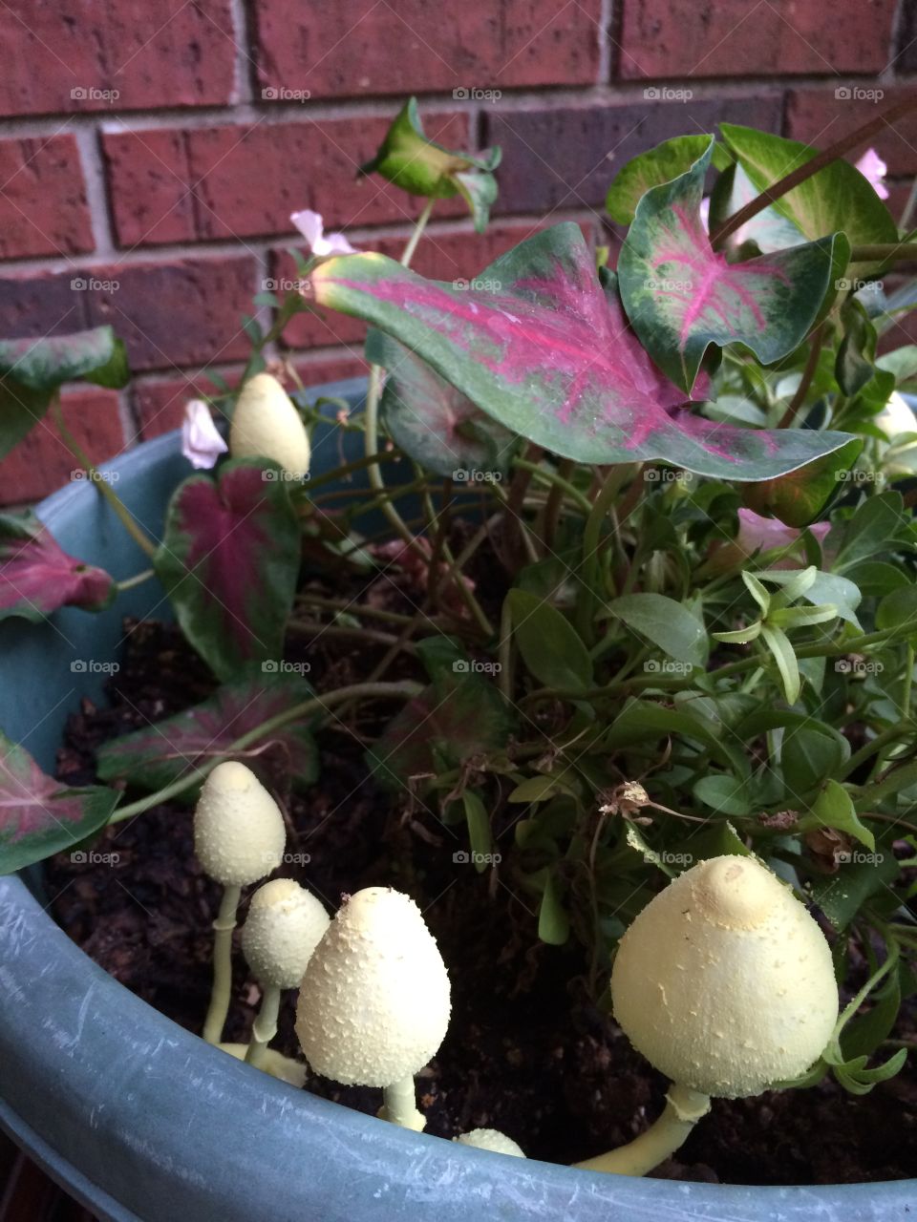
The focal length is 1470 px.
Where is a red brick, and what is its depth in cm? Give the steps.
Pixel: (256, 178)
Edges: (112, 190), (466, 145)
Size in the image = √((466 - 112)² + (190 - 145)²) = 357 px
Actual size ≈ 17.3 cm
Depth = focal length · actual size / size in the image = 1470 · 17.3 / 357 = 71.2 cm
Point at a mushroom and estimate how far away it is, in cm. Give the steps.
Pixel: (720, 995)
Edges: (642, 1173), (767, 871)
Size in the image = √((767 - 642)² + (1173 - 871)²) = 327 px
Actual size ≈ 7.7 cm
Depth = focal length · actual size / size in the image = 1470 · 7.7 / 327 = 34.6 cm
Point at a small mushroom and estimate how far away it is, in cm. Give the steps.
Pixel: (234, 860)
Edges: (217, 1042), (244, 765)
Size in the image = √((244 - 217)² + (1042 - 765)²) = 278 px
Actual size ≈ 7.9 cm
Depth = focal length · actual size / size in the image = 1470 · 7.9 / 278 = 41.8 cm
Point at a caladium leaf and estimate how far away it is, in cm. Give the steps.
Pixel: (558, 357)
Edges: (327, 262), (796, 467)
Size in the image = √((796 - 327)² + (467 - 262)²) = 512 px
Actual size ≈ 12.3 cm
Depth = focal length · actual size / size in the image = 1470 · 12.3 / 512 = 35.3 cm
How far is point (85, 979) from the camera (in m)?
0.361
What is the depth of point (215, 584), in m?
0.538
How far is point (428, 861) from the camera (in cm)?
50.5
